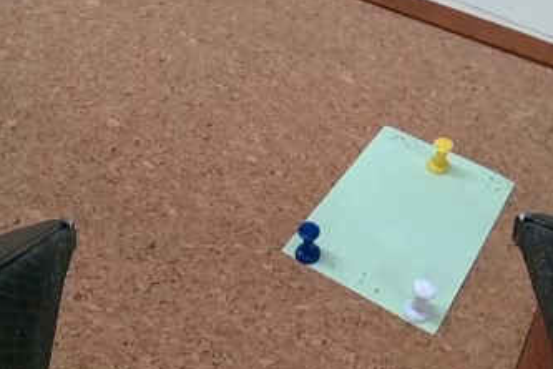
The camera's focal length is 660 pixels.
Question: With the gripper opened to 4.1in, will the rectangular green note fit between the fingers? (yes/no)
Answer: yes

Question: So how far away from us is the blue pushpin in this picture?
Answer: around 7.7in

Question: Could you work out the distance between the rectangular green note @ [399, 225] and the blue pushpin @ [308, 253]?
Answer: around 1.4in

